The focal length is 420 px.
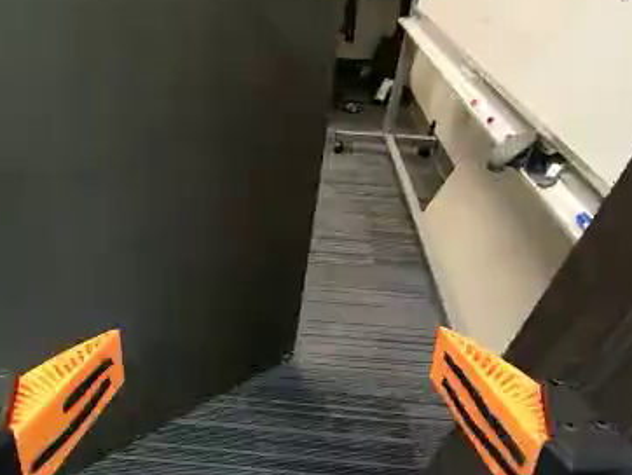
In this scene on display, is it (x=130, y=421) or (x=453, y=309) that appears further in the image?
(x=453, y=309)

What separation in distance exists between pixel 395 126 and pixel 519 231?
1.400 m

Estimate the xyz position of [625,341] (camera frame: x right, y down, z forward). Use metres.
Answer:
(0.193, 0.066, 0.283)

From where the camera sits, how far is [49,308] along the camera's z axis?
63.7 centimetres

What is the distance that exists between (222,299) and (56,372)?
79.1 centimetres

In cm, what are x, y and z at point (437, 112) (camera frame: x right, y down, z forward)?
(64.1, -67.2, 235.1)

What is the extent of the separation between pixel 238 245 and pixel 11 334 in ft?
1.398

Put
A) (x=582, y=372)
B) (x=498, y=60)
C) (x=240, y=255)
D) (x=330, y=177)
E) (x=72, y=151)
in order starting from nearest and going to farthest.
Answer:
(x=582, y=372) < (x=72, y=151) < (x=240, y=255) < (x=498, y=60) < (x=330, y=177)

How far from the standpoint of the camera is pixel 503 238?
1235 millimetres

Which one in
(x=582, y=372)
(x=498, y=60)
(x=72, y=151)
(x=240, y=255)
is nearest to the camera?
(x=582, y=372)

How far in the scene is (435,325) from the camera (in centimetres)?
142.0

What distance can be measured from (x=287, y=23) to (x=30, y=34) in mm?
360

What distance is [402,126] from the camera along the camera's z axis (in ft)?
8.050

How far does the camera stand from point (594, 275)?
309mm

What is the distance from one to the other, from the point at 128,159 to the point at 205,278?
32.0cm

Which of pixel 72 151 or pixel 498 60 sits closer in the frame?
pixel 72 151

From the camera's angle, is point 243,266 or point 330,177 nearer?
point 243,266

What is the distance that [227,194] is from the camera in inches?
29.66

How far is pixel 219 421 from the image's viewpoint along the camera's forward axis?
1058 millimetres

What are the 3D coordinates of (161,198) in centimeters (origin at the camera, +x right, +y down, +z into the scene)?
(-25.7, -6.5, 66.5)

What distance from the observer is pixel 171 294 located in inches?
31.48

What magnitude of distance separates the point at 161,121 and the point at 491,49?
3.230 feet

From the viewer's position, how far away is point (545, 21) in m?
0.980
